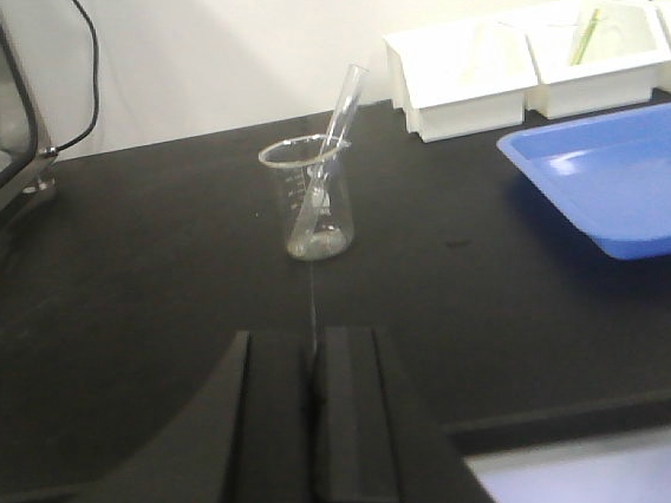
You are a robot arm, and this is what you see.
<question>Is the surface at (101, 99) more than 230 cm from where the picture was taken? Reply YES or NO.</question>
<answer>NO.</answer>
